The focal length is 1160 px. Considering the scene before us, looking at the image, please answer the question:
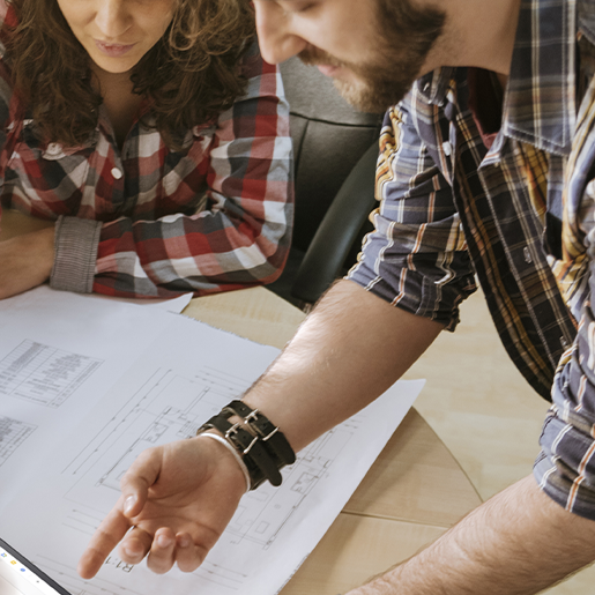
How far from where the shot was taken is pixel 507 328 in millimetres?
1256

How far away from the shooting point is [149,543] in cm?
110

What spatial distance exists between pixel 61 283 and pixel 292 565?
23.6 inches

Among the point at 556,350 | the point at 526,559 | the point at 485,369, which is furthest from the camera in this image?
the point at 485,369

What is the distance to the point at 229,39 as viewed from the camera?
5.06 feet

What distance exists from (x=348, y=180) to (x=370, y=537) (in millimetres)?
767

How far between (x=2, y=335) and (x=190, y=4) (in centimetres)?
47

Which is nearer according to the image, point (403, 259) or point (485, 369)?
point (403, 259)

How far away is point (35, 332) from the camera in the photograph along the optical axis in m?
1.47

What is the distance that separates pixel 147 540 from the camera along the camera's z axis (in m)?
1.10

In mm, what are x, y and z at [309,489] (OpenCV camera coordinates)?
(13, 205, 1240)

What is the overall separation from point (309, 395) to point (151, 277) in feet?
1.33

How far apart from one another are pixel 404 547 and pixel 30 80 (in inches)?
30.5

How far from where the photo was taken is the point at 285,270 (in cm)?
194

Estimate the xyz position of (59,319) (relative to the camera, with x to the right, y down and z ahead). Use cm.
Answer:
(-31, 3, 150)

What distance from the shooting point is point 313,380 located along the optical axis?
4.10ft

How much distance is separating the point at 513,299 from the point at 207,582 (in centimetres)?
43

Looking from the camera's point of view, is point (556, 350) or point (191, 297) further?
point (191, 297)

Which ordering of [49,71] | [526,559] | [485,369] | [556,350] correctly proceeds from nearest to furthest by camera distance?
1. [526,559]
2. [556,350]
3. [49,71]
4. [485,369]

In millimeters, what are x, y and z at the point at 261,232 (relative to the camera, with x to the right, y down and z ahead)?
(-51, -89, 1630)

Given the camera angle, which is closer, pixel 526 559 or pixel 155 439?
pixel 526 559

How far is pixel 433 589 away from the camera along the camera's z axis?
1.04m

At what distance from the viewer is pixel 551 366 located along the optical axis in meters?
1.27
